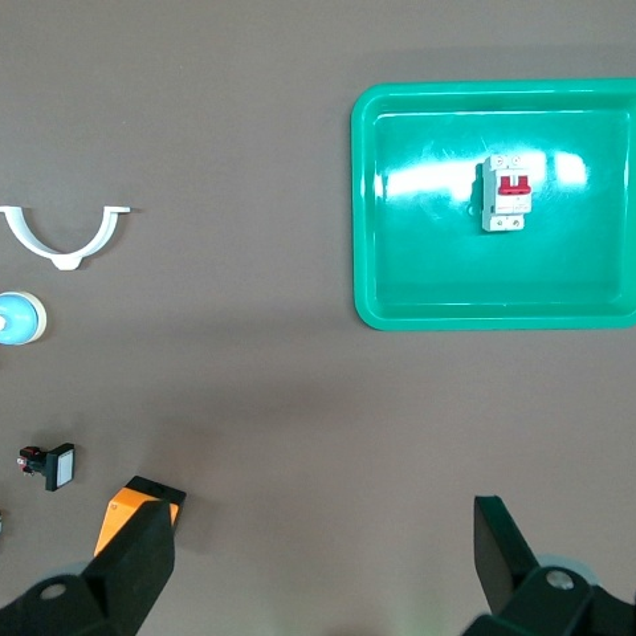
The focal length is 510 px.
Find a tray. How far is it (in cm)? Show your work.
Position in the image: (579, 270)
Edge pixels: (509, 81), (512, 328)
Span in the image = sqrt((512 - 509)^2 + (328 - 81)^2) = 247 px
Actual span ≈ 26.2 cm
Depth = focal length * actual span / span in the image = 510 * 26.2 / 247 = 54.1 cm
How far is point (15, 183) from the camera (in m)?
0.592
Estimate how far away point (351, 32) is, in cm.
55.4
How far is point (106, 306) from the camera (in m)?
0.612
